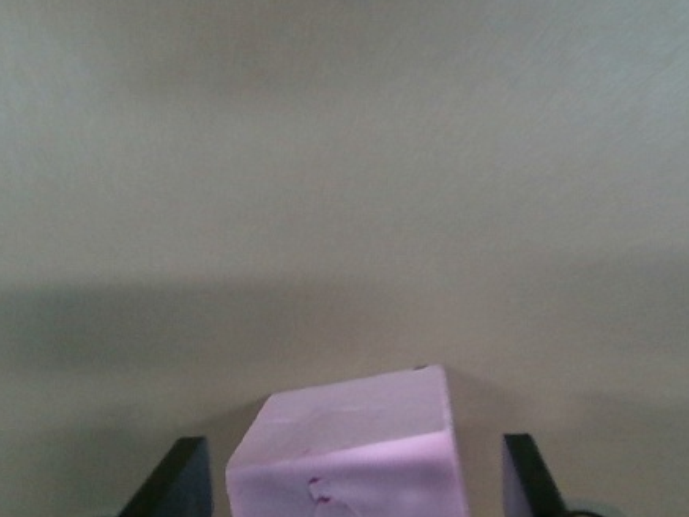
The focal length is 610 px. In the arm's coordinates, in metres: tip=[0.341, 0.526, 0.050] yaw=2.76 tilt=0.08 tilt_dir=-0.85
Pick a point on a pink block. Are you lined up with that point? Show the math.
Pink block: pixel (355, 497)
Where the gripper would land: (357, 451)
Error right in the image ≈ -0.001 m
Error up in the image ≈ -0.012 m
Image right, in the arm's axes = (cos(yaw), sin(yaw)) = (cos(2.76), sin(2.76)) = (-0.928, 0.372)
Image up, in the arm's axes = (-sin(yaw), cos(yaw)) = (-0.372, -0.928)
Move = error right * image right + error up * image up = -0.001 * (-0.928, 0.372) + (-0.012) * (-0.372, -0.928) = (0.005, 0.011) m
New position = tip + move = (0.341, 0.526) + (0.005, 0.011) = (0.346, 0.537) m
Distance to move = sqrt(0.005^2 + 0.011^2) = 0.012 m
Lined up (within 0.02 m)? 0.012 < 0.02, so yes
